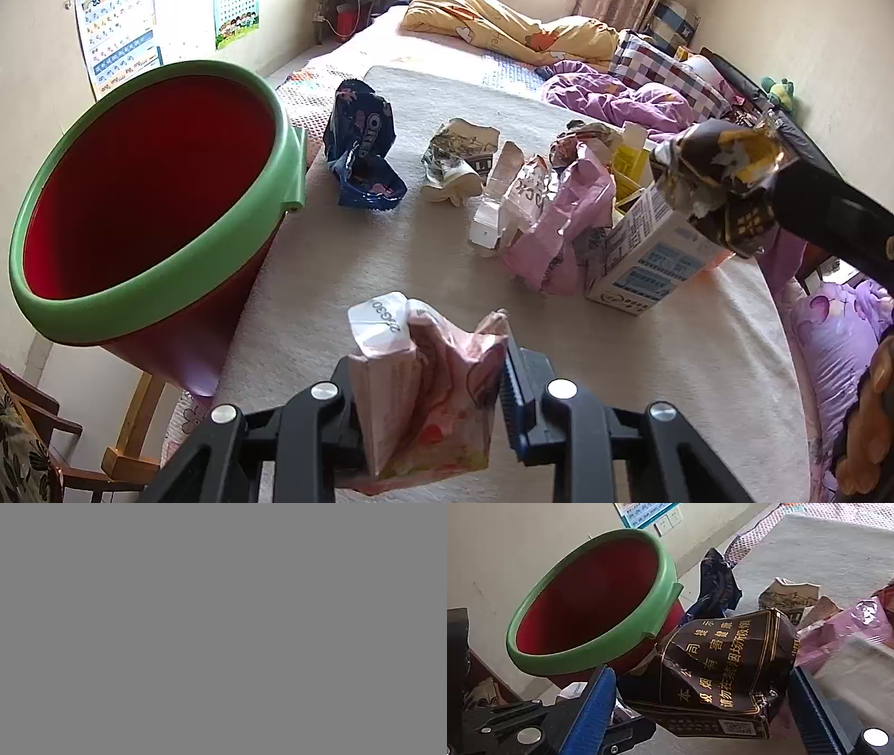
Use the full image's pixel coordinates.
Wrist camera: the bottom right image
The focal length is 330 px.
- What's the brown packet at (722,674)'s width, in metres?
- Around 0.052 m across.
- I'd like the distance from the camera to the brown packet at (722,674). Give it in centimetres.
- Around 11.1 cm.
